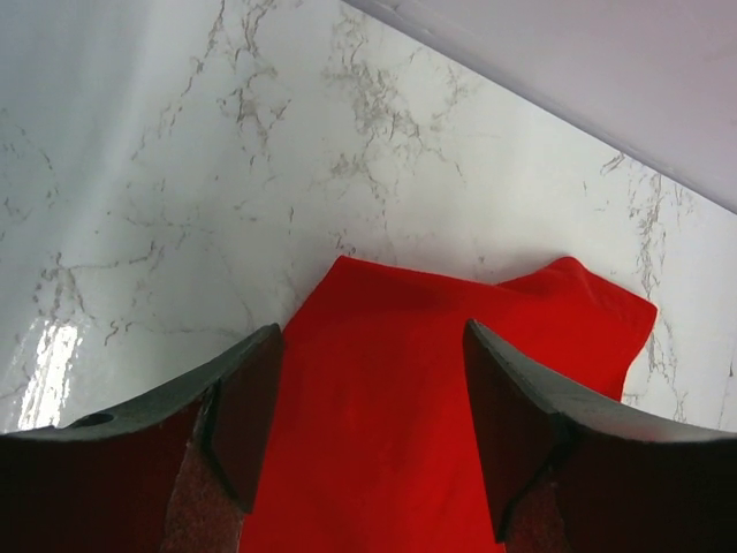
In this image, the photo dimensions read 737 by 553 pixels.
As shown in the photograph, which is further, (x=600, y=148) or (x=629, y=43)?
(x=600, y=148)

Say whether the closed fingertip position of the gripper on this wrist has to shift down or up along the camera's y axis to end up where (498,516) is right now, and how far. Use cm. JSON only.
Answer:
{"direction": "down", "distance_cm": 3.9}

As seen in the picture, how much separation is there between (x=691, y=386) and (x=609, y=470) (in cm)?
25.4

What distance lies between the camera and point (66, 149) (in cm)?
12.6

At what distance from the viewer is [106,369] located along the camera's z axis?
133 mm

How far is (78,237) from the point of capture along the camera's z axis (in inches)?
5.05

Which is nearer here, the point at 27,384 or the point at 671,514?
the point at 671,514

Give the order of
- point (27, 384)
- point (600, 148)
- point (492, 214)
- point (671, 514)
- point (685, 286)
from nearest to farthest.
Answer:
point (671, 514) < point (27, 384) < point (492, 214) < point (600, 148) < point (685, 286)

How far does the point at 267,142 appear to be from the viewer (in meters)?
0.149

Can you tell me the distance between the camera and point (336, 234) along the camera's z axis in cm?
16.1

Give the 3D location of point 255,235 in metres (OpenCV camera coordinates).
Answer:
(-0.040, -0.014, 0.149)

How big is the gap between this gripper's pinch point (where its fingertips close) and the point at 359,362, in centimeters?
2.2

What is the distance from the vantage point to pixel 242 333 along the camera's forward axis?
149mm

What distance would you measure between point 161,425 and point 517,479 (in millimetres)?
70

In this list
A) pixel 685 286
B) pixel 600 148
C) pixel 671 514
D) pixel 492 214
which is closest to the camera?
pixel 671 514

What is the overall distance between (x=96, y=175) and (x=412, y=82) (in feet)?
0.368

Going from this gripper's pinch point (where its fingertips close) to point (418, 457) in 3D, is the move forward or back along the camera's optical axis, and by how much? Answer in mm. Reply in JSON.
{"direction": "forward", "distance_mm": 31}

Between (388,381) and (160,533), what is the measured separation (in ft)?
0.359

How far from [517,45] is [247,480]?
168 mm

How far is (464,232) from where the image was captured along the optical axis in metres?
0.184

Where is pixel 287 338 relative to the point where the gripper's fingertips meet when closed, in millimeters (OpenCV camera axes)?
(-28, 2, 5)

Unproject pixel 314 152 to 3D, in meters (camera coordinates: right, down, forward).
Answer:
(-0.021, -0.043, 0.156)

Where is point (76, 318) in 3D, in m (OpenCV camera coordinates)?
(-0.086, 0.012, 0.129)

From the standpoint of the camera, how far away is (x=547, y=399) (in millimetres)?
85

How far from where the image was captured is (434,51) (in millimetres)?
173

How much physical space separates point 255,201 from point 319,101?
4.1 centimetres

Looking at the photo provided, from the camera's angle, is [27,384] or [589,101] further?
[589,101]
